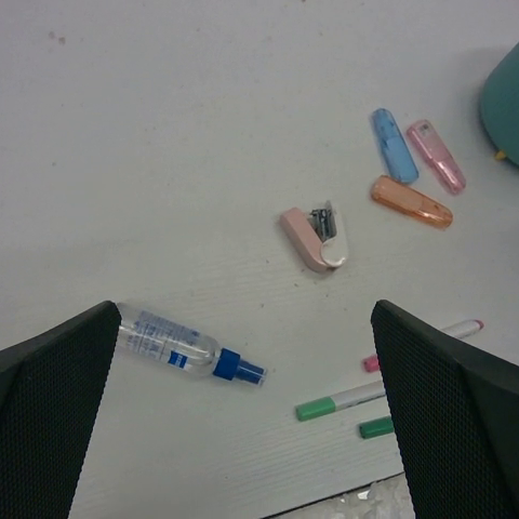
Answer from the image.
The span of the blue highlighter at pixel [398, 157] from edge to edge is 0.03 m.
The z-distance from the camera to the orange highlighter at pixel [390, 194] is 0.41 m.
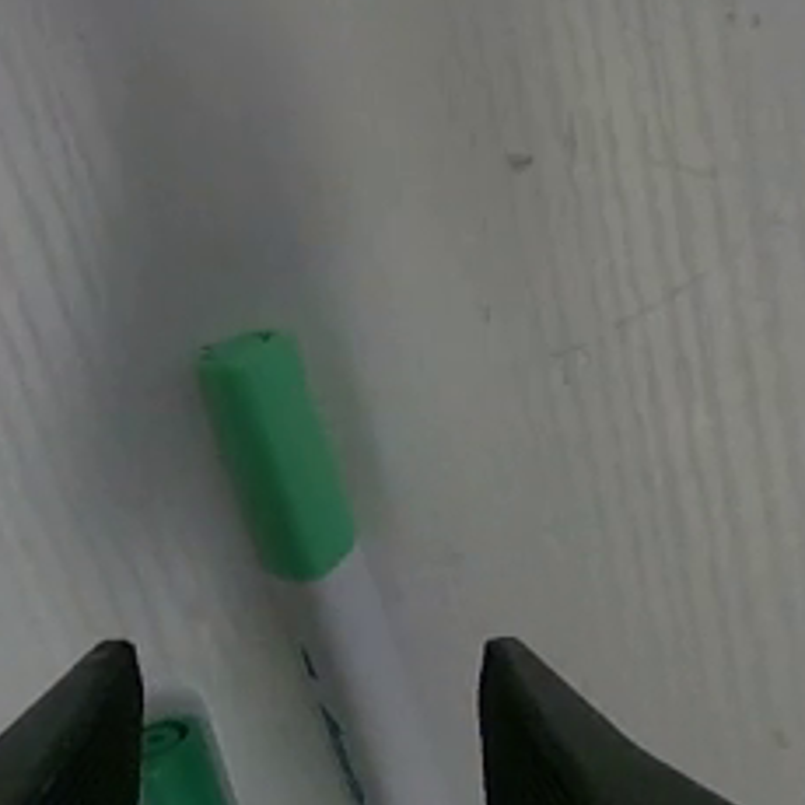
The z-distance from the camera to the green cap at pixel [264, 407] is 0.17 m.
